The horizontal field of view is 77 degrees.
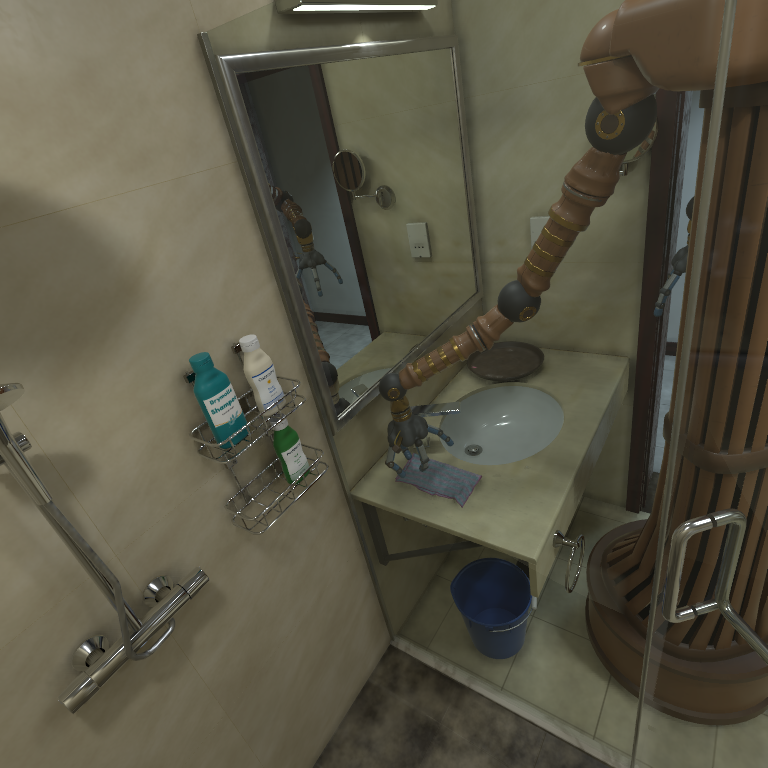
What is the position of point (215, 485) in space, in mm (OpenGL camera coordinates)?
(-386, -233, -1111)

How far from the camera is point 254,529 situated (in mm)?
1228

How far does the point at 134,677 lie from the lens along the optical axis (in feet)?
3.330

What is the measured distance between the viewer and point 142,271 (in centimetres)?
90.5

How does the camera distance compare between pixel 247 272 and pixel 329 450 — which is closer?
pixel 247 272

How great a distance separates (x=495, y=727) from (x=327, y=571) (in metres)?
0.769

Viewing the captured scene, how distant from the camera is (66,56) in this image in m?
0.760

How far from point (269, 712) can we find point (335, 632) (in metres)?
0.292

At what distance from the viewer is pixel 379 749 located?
1598mm

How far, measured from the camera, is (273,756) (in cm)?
142.0

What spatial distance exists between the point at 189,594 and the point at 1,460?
1.513 feet

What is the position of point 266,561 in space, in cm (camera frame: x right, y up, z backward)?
(-31.0, -46.8, -128.0)

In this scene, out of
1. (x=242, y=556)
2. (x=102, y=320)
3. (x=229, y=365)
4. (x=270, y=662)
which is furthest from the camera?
(x=270, y=662)

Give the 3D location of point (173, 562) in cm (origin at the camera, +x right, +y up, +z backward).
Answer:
(-45.6, -38.7, -105.1)

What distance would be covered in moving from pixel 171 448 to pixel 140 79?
68.7 centimetres

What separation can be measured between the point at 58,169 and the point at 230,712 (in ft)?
4.234

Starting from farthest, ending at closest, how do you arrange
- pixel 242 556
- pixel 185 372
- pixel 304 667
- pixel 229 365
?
pixel 304 667 → pixel 242 556 → pixel 229 365 → pixel 185 372

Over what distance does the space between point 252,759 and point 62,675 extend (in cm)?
71.7

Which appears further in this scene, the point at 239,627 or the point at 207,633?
the point at 239,627

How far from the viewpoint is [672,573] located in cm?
81.8

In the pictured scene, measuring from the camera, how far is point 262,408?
1.091 meters

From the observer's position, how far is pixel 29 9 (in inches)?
28.14

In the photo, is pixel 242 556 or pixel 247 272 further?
pixel 242 556
